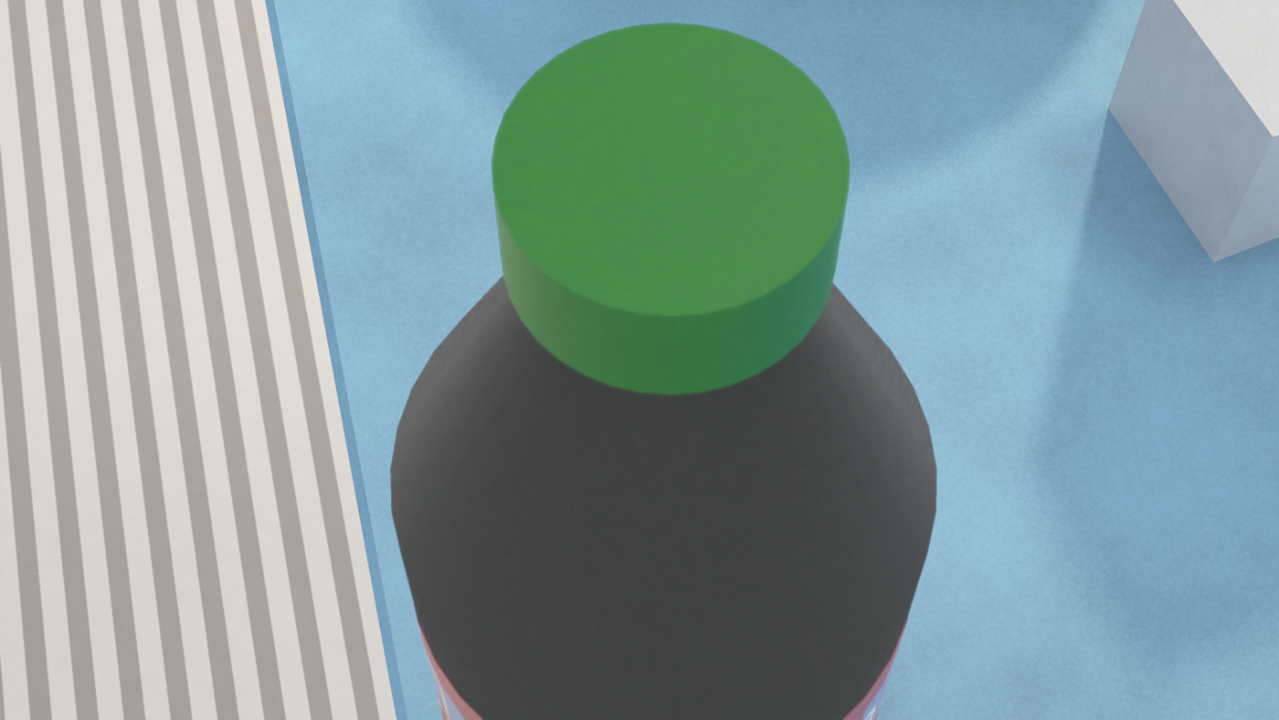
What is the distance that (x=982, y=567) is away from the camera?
1.136 feet

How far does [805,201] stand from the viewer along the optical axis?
159mm

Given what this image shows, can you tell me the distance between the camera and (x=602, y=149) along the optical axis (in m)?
0.161

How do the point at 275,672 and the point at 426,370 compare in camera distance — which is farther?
the point at 275,672

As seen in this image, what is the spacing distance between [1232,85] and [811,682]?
0.196 meters

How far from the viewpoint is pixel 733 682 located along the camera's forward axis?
0.192m

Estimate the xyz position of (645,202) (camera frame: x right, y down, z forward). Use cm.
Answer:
(0.0, -1.3, 15.9)

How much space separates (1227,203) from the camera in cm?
36.6

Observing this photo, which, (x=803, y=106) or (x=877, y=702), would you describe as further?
(x=877, y=702)

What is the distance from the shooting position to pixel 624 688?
19.2 centimetres

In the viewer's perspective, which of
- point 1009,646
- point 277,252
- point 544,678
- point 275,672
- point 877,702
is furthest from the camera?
point 277,252

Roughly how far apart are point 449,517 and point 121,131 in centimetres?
110.8

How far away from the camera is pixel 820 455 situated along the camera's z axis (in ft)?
0.600

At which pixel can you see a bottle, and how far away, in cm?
(664, 411), 17.1 cm

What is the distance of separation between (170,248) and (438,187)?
85.0 cm

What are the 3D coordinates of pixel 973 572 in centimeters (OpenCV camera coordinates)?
(6.0, 3.8, 34.6)

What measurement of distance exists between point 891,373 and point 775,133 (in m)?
0.048

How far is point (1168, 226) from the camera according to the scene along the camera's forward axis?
15.08 inches
